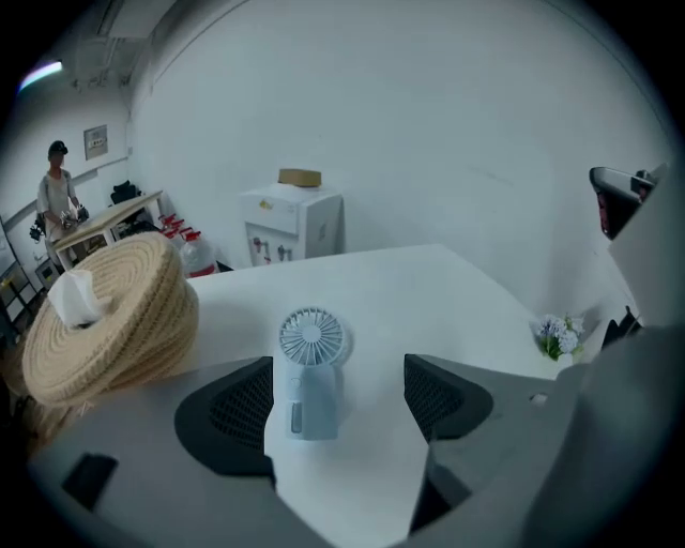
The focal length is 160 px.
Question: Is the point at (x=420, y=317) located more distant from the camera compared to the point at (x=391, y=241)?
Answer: no

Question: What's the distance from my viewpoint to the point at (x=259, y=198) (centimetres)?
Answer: ~47.2 cm

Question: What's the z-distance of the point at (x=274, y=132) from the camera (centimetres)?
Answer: ~59.7 cm

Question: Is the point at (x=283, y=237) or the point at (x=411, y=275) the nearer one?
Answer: the point at (x=411, y=275)

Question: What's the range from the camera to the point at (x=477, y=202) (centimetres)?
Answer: ~48.6 cm

